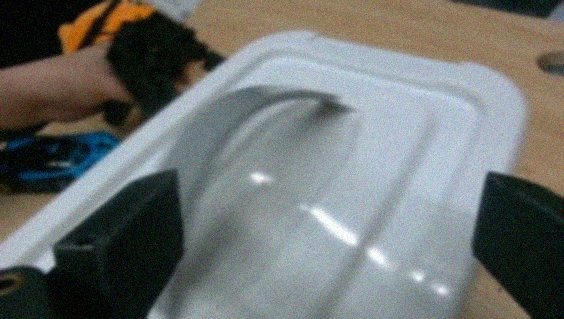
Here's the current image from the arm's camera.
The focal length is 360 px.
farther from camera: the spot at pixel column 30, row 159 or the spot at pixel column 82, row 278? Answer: spot at pixel column 30, row 159
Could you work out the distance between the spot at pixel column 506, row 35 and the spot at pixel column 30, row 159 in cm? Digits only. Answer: 54.2
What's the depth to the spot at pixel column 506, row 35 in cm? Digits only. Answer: 42.7
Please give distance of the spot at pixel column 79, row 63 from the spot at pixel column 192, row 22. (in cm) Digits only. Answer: 30.3
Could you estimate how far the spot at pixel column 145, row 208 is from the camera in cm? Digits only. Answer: 7.4
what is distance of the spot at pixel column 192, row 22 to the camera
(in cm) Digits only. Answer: 59.7
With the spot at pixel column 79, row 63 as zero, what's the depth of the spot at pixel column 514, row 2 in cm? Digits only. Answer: 133.1
